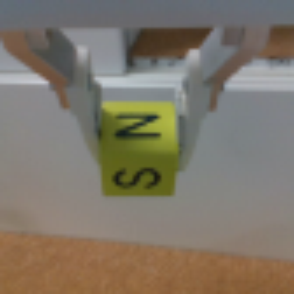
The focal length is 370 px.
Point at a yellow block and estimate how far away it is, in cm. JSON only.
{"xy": [138, 152], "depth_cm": 17.5}
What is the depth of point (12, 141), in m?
0.438
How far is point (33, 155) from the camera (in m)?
0.446
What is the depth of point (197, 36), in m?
0.436
